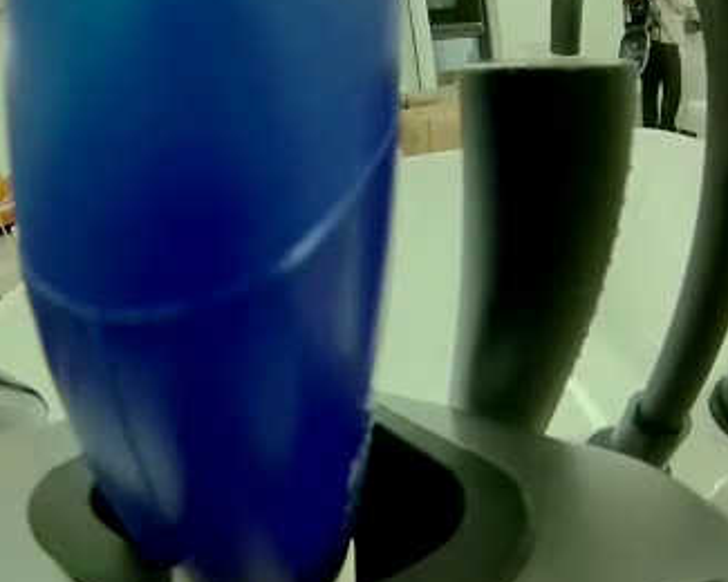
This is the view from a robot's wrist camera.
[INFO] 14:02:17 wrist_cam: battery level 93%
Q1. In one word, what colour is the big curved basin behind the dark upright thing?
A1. White

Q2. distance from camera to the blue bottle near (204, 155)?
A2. 0.045 m.

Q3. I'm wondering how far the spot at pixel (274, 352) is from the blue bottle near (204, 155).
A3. 0.035 m.

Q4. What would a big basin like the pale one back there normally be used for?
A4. Holding water for washing

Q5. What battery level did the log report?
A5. 93%

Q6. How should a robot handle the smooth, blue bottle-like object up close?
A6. Grip it firmly but gently around its sides so it doesn't slip or get squashed.

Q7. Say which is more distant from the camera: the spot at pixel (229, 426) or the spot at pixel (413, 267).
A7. The spot at pixel (413, 267).

